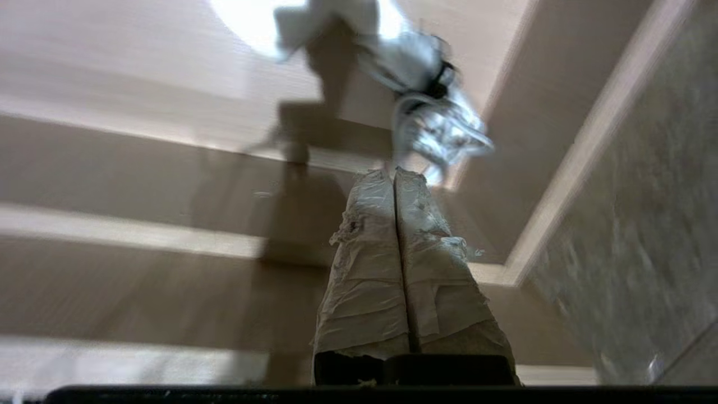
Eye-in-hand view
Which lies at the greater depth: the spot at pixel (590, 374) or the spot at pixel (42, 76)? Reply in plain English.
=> Measured from the camera, the farther of the spot at pixel (590, 374) and the spot at pixel (42, 76) is the spot at pixel (590, 374).
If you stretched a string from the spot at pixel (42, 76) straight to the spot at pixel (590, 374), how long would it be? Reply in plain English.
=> Measured in 3D, the distance from the spot at pixel (42, 76) to the spot at pixel (590, 374) is 50.5 cm.
